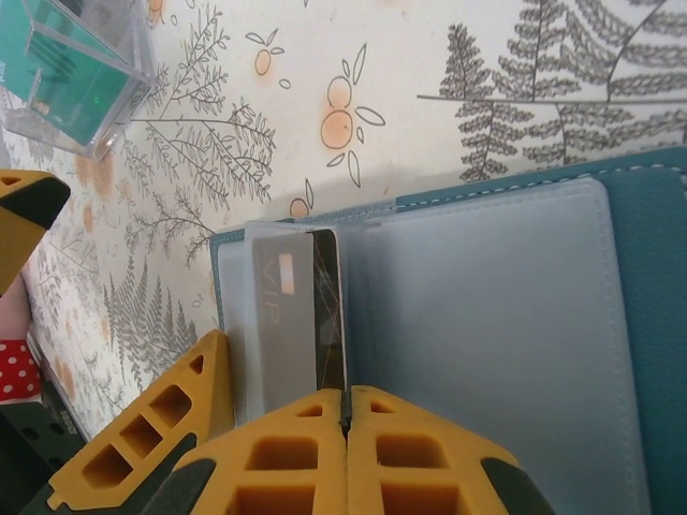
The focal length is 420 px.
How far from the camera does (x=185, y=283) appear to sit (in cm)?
20.3

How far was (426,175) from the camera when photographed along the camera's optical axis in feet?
0.335

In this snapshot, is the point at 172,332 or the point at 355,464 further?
the point at 172,332

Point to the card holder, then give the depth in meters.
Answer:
[645, 247], 0.071 meters

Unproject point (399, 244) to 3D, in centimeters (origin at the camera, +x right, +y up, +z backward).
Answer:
(1.3, 0.3, -10.3)

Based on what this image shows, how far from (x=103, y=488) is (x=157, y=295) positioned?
125 millimetres

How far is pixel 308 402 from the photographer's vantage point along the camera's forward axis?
3.22 inches

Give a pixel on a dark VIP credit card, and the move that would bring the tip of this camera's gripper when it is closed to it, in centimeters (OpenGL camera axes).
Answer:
(327,311), offset (-0.5, 2.0, -1.2)

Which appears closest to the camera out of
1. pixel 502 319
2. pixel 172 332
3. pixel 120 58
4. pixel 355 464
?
pixel 355 464

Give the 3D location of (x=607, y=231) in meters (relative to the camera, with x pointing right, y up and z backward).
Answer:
(0.045, 0.004, -0.073)

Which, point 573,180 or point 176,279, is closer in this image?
point 573,180

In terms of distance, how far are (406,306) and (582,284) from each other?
39 millimetres

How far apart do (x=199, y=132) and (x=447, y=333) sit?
13.5 cm

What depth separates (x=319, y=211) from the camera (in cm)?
13.1

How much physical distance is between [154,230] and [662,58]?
0.713 feet

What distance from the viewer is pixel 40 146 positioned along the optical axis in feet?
1.251

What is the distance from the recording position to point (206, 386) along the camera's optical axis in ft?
0.451

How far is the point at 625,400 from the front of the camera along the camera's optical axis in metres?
0.075

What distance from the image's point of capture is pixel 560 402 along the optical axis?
8.2cm
